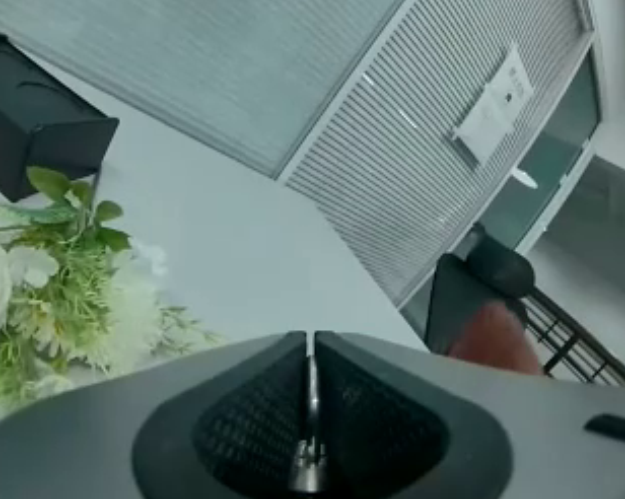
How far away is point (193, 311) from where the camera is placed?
0.955 ft

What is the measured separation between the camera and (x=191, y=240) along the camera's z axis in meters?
0.376

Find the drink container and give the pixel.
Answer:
(307, 455)

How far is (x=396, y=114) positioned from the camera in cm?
92.6

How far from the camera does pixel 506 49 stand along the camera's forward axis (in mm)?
931

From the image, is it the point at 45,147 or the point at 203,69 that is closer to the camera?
the point at 45,147

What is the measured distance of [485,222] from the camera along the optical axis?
1.633 m

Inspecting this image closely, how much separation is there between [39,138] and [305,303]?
0.364m

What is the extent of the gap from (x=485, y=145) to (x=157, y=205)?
1.312 metres

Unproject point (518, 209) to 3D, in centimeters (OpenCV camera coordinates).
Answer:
(132.4, -20.9, 175.2)

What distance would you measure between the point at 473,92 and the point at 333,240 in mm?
846

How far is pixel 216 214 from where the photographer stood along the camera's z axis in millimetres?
476

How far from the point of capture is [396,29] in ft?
2.419

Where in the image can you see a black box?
(9,110)

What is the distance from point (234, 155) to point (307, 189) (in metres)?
0.269

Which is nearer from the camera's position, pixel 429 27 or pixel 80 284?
pixel 80 284

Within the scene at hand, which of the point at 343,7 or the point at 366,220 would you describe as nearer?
the point at 343,7

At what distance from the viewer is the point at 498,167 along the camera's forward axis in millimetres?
1324

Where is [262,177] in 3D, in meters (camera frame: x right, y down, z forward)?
(-0.137, -0.195, 0.813)
